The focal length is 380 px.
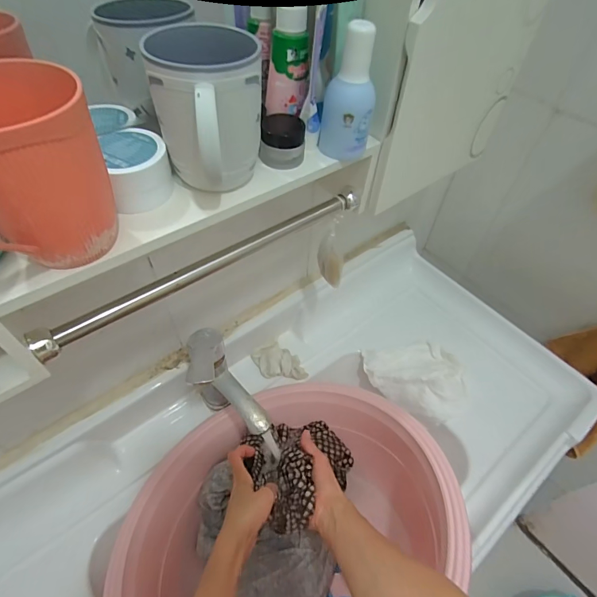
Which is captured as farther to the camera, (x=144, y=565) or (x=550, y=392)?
(x=550, y=392)

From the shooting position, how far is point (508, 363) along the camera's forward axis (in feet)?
2.29

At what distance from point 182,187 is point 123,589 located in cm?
44.2

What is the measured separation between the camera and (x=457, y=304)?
764 mm

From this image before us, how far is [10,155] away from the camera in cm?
20.9

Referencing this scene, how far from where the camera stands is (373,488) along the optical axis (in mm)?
575

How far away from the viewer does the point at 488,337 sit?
727 mm

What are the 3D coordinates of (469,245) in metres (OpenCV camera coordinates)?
(0.404, -0.124, 0.897)

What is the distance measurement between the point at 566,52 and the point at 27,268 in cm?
76.9

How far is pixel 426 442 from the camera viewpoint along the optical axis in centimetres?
47.6

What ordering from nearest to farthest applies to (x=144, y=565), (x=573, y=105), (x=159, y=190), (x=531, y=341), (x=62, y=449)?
1. (x=159, y=190)
2. (x=144, y=565)
3. (x=62, y=449)
4. (x=573, y=105)
5. (x=531, y=341)

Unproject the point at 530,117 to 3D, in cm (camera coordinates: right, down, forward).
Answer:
(39.3, -30.5, 64.4)

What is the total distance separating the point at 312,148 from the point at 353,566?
16.34 inches

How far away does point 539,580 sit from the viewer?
107.6cm

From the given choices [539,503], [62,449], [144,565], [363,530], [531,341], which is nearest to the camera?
[363,530]

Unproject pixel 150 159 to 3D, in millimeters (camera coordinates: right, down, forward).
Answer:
(-120, -112, 307)

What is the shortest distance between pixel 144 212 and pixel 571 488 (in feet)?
4.00

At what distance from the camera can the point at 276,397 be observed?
658mm

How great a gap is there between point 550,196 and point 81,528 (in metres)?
0.93

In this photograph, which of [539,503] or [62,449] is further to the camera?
[539,503]

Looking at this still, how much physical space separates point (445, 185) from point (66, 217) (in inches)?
31.40

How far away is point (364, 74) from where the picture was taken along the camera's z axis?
0.34 metres
